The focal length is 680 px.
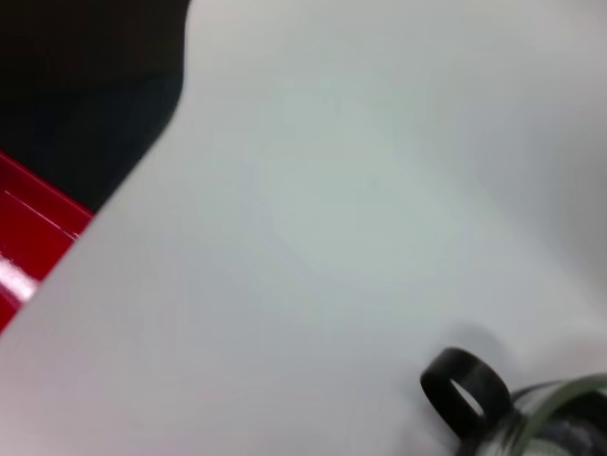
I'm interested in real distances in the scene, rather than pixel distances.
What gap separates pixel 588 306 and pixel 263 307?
121 mm

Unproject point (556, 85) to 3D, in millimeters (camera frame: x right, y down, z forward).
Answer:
(104, -59, 277)

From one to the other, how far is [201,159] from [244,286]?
4.7 cm

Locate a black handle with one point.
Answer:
[465,391]

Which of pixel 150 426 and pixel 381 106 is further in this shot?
pixel 381 106

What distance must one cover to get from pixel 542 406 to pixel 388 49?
5.65 inches

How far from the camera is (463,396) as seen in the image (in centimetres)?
21.8

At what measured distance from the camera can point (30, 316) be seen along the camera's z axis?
211 millimetres

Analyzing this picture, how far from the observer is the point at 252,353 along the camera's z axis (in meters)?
0.22

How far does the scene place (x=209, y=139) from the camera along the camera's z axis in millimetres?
240

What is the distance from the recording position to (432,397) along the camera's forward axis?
0.22 meters

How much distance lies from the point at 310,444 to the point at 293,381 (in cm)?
2.0

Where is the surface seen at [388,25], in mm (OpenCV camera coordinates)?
(34, -81, 270)

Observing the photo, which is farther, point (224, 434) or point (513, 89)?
point (513, 89)

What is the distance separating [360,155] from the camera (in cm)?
25.0

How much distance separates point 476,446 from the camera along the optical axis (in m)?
0.21

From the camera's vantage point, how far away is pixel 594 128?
27.5cm
